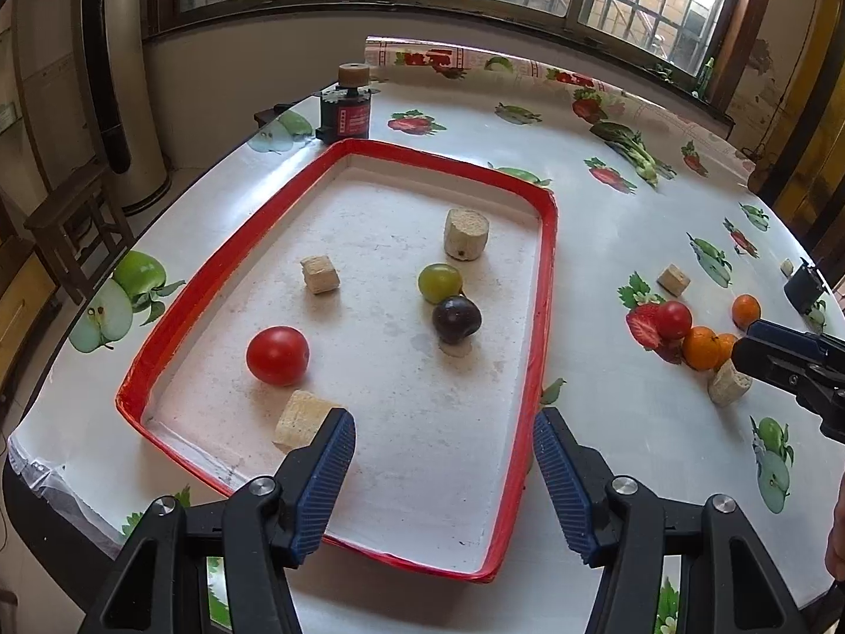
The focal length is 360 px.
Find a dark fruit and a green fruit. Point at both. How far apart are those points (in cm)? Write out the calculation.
Dark fruit: at (455, 318), depth ~ 20.2 cm
Green fruit: at (439, 281), depth ~ 21.9 cm
Difference in the image plane ~ 2.4 cm
Depth difference = 21.9 - 20.2 = 1.7 cm
Straight-line distance = sqrt(difference in the image plane**2 + depth difference**2) = sqrt(2.4**2 + 1.7**2) = 2.9 cm
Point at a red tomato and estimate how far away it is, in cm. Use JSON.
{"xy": [277, 355], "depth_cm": 16.5}
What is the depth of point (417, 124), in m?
0.42
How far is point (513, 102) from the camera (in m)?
0.54
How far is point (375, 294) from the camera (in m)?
0.23
